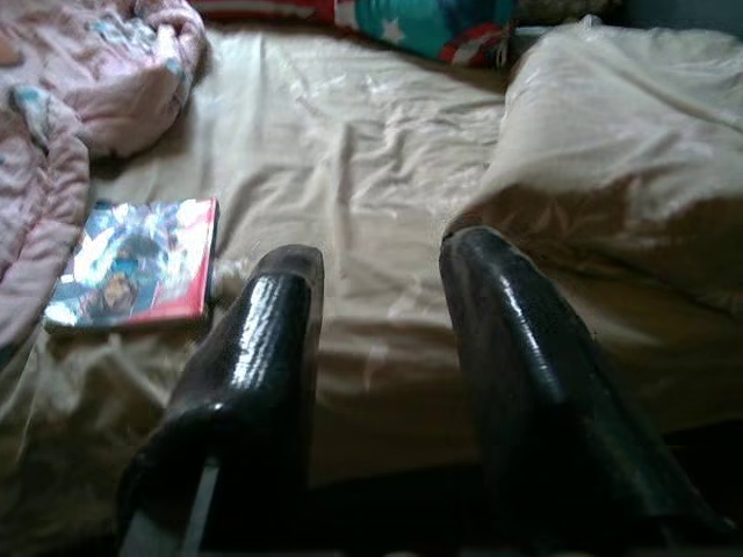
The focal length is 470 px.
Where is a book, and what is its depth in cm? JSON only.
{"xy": [141, 265], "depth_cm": 53.5}
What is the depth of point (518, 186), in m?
0.540
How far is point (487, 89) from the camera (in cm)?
95.1
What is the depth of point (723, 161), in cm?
52.4
